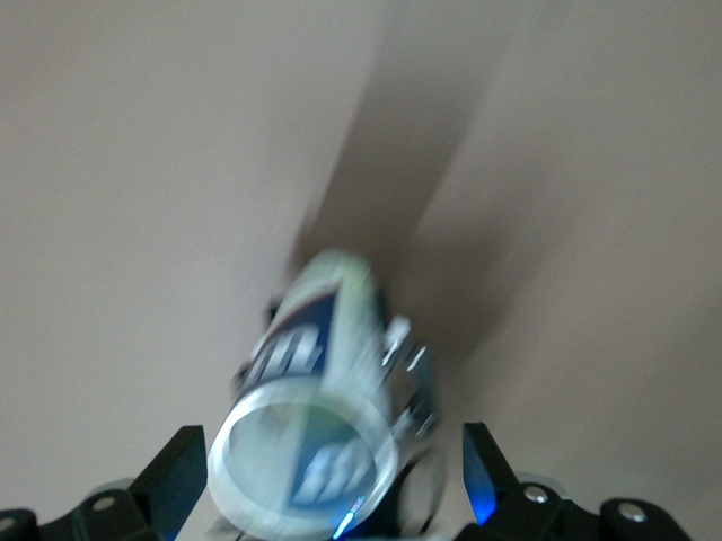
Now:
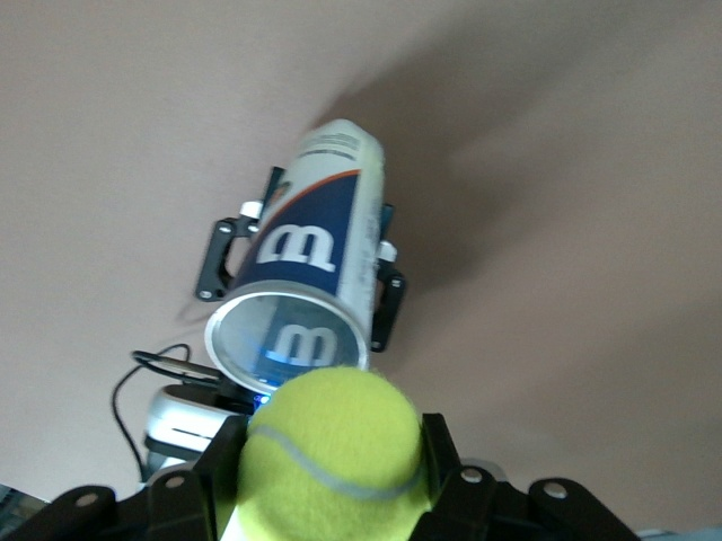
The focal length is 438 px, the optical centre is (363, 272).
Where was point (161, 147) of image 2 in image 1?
[172, 354]
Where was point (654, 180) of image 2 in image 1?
[615, 222]
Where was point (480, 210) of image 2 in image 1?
[471, 303]
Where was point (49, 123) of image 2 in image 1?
[73, 368]
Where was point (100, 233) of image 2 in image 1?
[142, 445]
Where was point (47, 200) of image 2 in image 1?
[88, 432]
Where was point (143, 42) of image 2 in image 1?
[132, 278]
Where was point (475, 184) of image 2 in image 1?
[456, 283]
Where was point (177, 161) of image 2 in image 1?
[189, 361]
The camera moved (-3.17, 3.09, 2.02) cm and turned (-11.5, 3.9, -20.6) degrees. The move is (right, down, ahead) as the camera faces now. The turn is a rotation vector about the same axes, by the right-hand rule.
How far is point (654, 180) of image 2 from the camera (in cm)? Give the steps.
Same point in image 1: (615, 222)
Lens distortion: small
Corrected for the turn = (615, 222) rotated by (11.5, -3.9, 20.6) degrees = (599, 223)
Disparity in x = 599 - 654 = -55 px
Pixels from centre = 599 - 363 = 236 px
Depth = (focal length * move right - pixels from centre * move ahead) / disparity = (438 * (-3.17) - 236 * 2.02) / (-55) = (-1388.46 - 476.72) / (-55) = -1865.18 / (-55) = 33.9 cm
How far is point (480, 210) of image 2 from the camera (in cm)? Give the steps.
Same point in image 1: (471, 303)
Lens distortion: small
Corrected for the turn = (471, 303) rotated by (11.5, -3.9, 20.6) degrees = (438, 247)
Disparity in x = 438 - 480 = -42 px
Pixels from centre = 438 - 363 = 75 px
Depth = (focal length * move right - pixels from centre * move ahead) / disparity = (438 * (-3.17) - 75 * 2.02) / (-42) = (-1388.46 - 151.5) / (-42) = -1539.96 / (-42) = 36.7 cm
